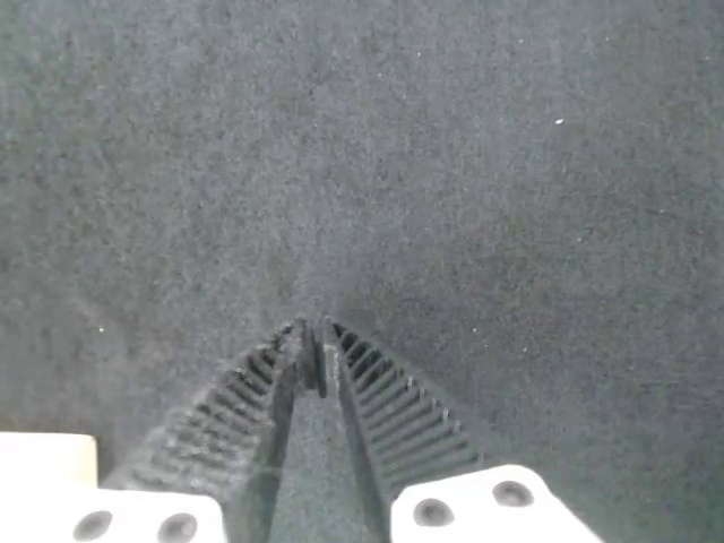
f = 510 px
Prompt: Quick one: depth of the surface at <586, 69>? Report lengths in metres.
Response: Approx. 0.13 m.

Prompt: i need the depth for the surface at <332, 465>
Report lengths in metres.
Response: Approx. 0.14 m.

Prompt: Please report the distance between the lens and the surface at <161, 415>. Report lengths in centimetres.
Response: Approx. 14 cm.

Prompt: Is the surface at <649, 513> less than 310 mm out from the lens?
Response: Yes.

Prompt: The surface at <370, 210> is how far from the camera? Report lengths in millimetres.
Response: Approx. 135 mm.

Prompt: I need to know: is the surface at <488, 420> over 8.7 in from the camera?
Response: No.

